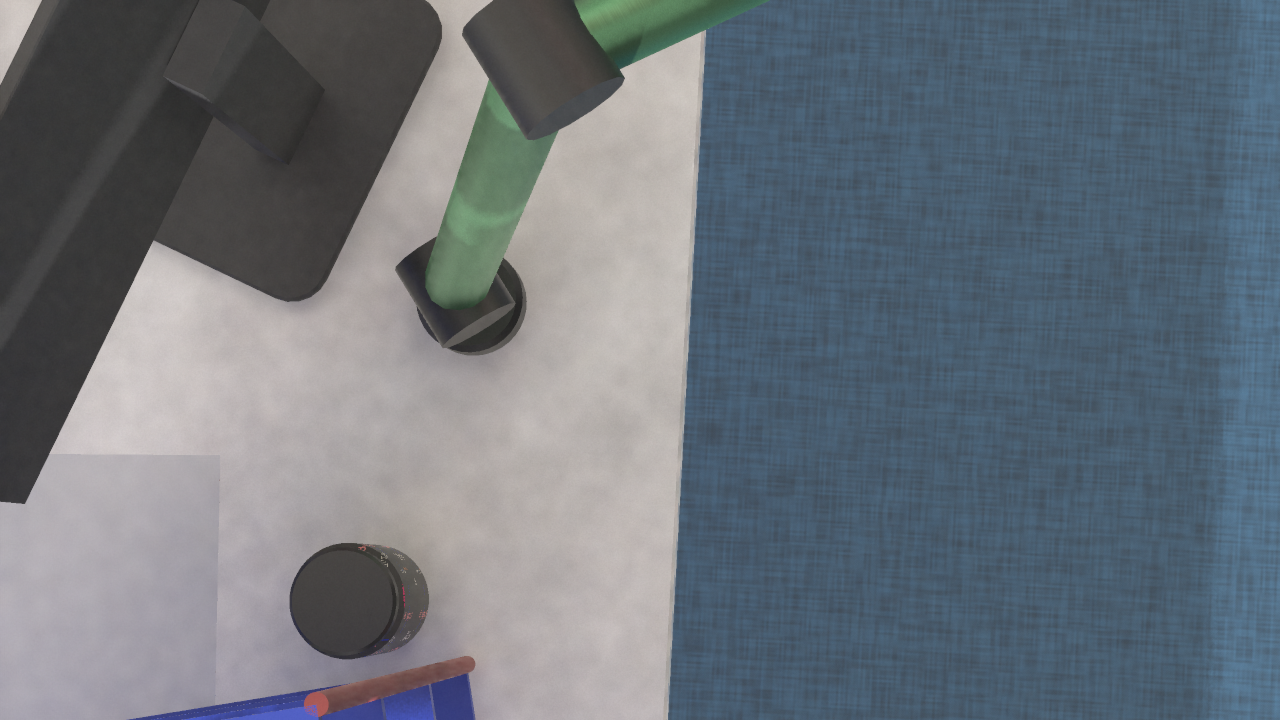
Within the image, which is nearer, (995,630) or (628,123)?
(628,123)

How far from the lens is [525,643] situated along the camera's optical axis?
5.938ft

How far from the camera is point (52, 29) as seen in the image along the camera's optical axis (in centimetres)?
136.3

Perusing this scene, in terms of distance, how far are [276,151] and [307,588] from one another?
0.956ft

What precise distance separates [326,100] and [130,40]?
1.159ft

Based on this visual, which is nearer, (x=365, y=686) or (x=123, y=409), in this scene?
(x=365, y=686)

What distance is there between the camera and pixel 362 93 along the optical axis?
1.834 metres

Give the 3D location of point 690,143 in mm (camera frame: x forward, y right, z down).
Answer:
(1829, 33, -142)

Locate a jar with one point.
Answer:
(358,600)

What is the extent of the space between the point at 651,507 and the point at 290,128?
33.7 centimetres

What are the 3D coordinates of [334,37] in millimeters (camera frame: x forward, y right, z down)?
(1837, -201, -212)

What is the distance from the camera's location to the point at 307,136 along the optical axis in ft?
6.015

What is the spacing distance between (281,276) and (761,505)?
802 mm

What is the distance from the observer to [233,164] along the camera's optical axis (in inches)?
72.23

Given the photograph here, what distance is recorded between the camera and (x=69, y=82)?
1423 millimetres

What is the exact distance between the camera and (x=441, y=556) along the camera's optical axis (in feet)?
5.962

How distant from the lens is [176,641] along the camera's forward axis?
5.978 feet

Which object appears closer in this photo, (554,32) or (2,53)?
(554,32)
